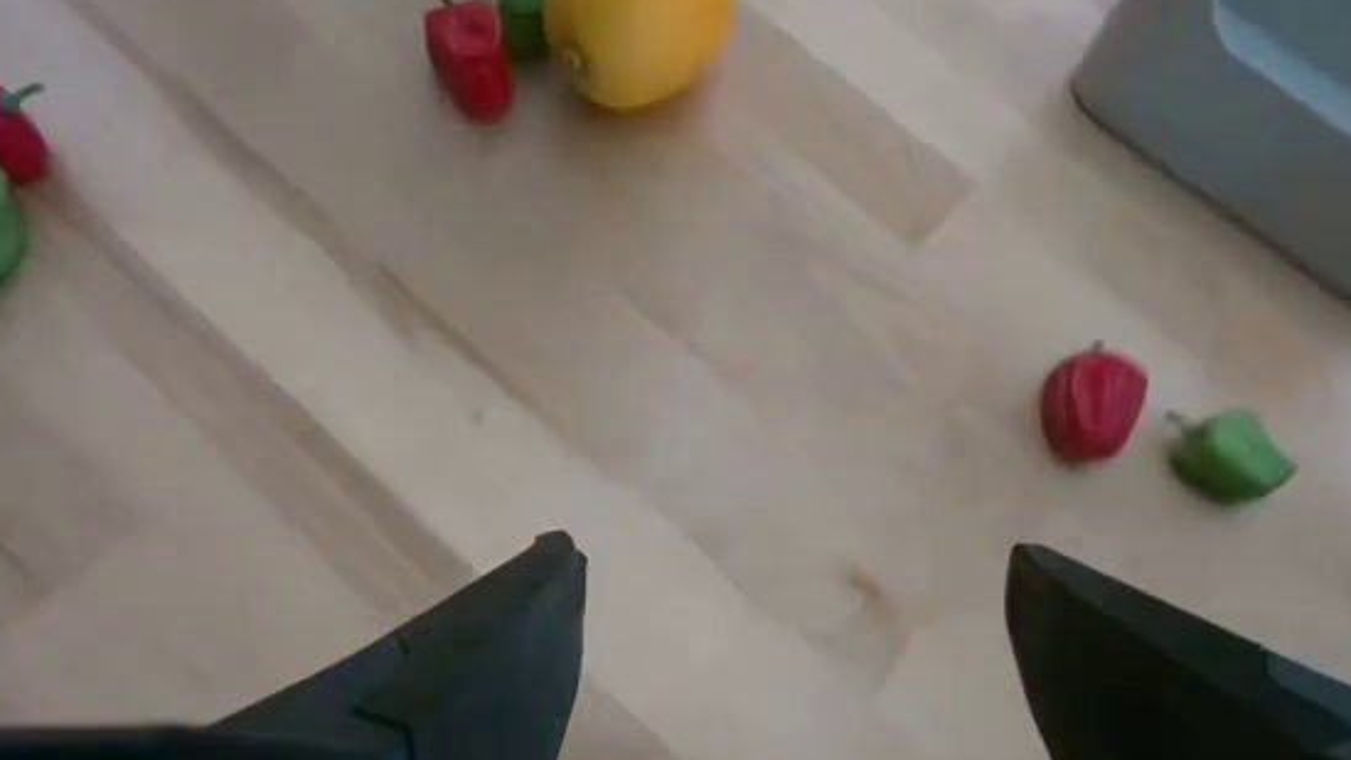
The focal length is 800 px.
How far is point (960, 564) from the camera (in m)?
0.25
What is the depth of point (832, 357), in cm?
27.1
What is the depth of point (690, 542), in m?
0.24
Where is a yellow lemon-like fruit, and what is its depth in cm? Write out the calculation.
Pixel: (638, 35)
Endpoints: (552, 47), (719, 47)
Size in pixels = 719 - 552 = 167 px
Physical size ≈ 5.8 cm
Depth = focal length · physical size / size in pixels = 800 · 5.8 / 167 = 27.8 cm
